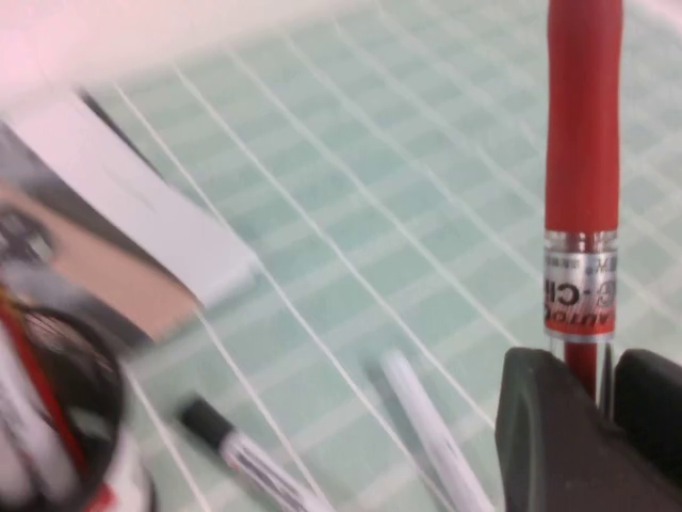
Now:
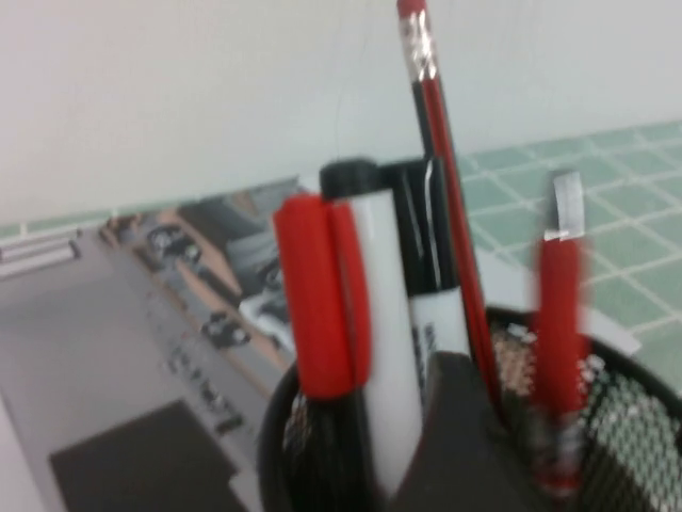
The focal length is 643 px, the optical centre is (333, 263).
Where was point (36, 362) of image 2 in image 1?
out of view
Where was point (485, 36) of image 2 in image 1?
out of view
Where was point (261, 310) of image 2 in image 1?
out of view
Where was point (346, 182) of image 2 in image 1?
out of view
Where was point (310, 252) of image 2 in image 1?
out of view
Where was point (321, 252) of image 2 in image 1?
out of view
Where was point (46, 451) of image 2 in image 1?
out of view
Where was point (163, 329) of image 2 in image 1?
out of view
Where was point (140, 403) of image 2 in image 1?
out of view
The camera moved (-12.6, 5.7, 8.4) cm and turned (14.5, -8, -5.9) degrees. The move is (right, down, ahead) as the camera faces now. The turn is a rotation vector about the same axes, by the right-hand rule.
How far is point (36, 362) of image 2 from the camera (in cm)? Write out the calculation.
In image 1: out of view, so can't triangulate
Depth ~ 26.3 cm
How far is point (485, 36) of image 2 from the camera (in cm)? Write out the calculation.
In image 1: out of view, so can't triangulate
Depth ~ 40.9 cm
